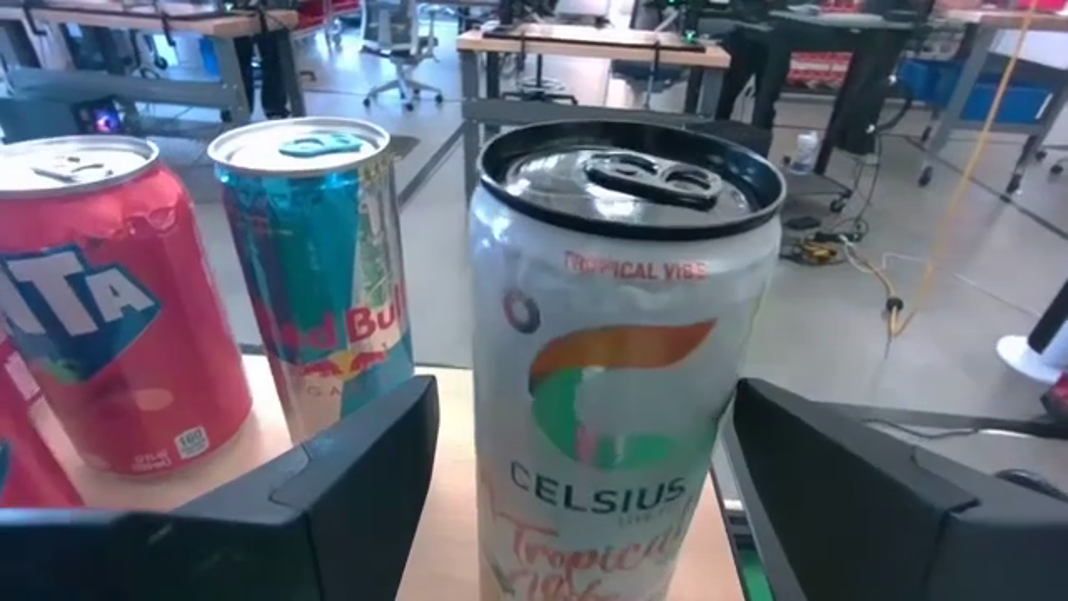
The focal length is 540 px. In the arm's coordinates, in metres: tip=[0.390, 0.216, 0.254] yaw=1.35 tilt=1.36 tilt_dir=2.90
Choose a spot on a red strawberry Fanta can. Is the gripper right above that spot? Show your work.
Red strawberry Fanta can: pixel (109, 297)
Spot straight below the gripper: (588, 400)
Gap right in the image ~ -0.146 m
Gap up in the image ~ 0.063 m
Image right, in the arm's axes = (cos(yaw), sin(yaw)) = (cos(1.35), sin(1.35)) = (0.219, 0.976)
Image up, in the arm's axes = (-sin(yaw), cos(yaw)) = (-0.976, 0.219)
Move = gap right * image right + gap up * image up = -0.146 * (0.219, 0.976) + 0.063 * (-0.976, 0.219) = (-0.093, -0.129) m
Goal = tip + move = (0.390, 0.216) + (-0.093, -0.129) = (0.297, 0.087) m
Distance to move = sqrt((-0.093)**2 + (-0.129)**2) = 0.159 m
Lined up (within 0.02 m)? 0.159 >= 0.02, so no
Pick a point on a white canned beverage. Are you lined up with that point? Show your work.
White canned beverage: pixel (624, 224)
Spot straight below the gripper: (588, 400)
Gap right in the image ~ -0.002 m
Gap up in the image ~ -0.012 m, ignoring height (the point only appears above the landing spot because of the viewpoint)
Image right, in the arm's axes = (cos(yaw), sin(yaw)) = (cos(1.35), sin(1.35)) = (0.219, 0.976)
Image up, in the arm's axes = (-sin(yaw), cos(yaw)) = (-0.976, 0.219)
Move = gap right * image right + gap up * image up = -0.002 * (0.219, 0.976) + (-0.012) * (-0.976, 0.219) = (0.011, -0.005) m
Goal = tip + move = (0.390, 0.216) + (0.011, -0.005) = (0.401, 0.211) m
Distance to move = sqrt(0.011**2 + (-0.005)**2) = 0.012 m
Lined up (within 0.02 m)? 0.012 < 0.02, so yes
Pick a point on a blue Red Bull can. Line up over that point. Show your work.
Blue Red Bull can: pixel (302, 167)
Spot straight below the gripper: (588, 400)
Gap right in the image ~ -0.079 m
Gap up in the image ~ 0.064 m
Image right, in the arm's axes = (cos(yaw), sin(yaw)) = (cos(1.35), sin(1.35)) = (0.219, 0.976)
Image up, in the arm's axes = (-sin(yaw), cos(yaw)) = (-0.976, 0.219)
Move = gap right * image right + gap up * image up = -0.079 * (0.219, 0.976) + 0.064 * (-0.976, 0.219) = (-0.080, -0.063) m
Goal = tip + move = (0.390, 0.216) + (-0.080, -0.063) = (0.310, 0.153) m
Distance to move = sqrt((-0.080)**2 + (-0.063)**2) = 0.102 m
Lined up before moving (within 0.02 m)? 0.102 >= 0.02, so no
